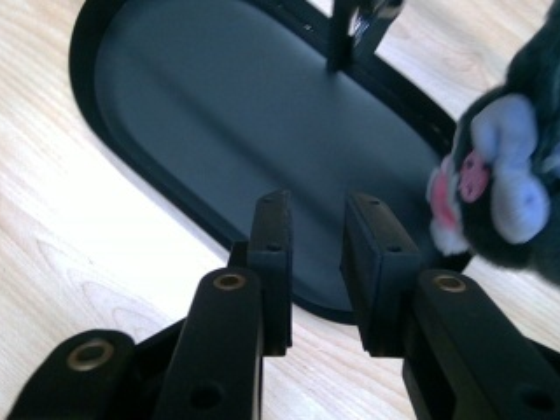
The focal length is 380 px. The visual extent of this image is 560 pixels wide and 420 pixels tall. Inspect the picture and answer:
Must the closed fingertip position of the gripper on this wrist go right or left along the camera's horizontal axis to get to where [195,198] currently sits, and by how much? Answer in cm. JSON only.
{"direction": "left", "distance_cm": 7.0}

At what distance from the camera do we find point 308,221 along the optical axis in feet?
0.867

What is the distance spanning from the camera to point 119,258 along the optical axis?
0.898ft

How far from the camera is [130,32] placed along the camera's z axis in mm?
277

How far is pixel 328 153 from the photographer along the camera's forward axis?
0.868 feet

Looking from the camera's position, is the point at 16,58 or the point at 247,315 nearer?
the point at 247,315

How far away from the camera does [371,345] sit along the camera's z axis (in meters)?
0.081

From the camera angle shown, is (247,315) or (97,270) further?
(97,270)

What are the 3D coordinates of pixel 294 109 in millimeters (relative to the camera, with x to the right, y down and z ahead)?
(11, -71, 267)

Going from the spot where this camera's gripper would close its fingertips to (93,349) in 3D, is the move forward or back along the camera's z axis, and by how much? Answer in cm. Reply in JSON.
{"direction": "back", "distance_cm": 5.3}

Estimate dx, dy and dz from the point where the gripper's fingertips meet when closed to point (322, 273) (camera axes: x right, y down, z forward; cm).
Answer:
(1.9, 3.8, 15.0)

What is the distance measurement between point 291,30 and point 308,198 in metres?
0.120

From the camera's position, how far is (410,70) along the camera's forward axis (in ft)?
0.873

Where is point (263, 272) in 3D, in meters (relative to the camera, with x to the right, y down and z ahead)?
(-0.003, 0.013, 0.078)

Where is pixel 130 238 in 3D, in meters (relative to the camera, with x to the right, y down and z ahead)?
(-0.107, 0.021, 0.274)

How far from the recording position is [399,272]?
0.075m

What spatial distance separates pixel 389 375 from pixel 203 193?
179 millimetres

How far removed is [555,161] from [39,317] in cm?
32.3

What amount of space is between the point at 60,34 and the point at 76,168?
3.98 inches

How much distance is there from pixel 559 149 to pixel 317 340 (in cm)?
18.6

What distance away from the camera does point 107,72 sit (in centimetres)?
27.8

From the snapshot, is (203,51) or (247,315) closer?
(247,315)

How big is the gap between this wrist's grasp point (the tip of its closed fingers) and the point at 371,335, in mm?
39

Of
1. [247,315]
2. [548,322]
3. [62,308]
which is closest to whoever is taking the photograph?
[247,315]

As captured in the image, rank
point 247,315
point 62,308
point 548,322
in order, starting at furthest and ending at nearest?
point 62,308 > point 548,322 > point 247,315

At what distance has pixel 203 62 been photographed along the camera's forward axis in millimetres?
273

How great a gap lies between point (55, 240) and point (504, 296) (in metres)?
0.319
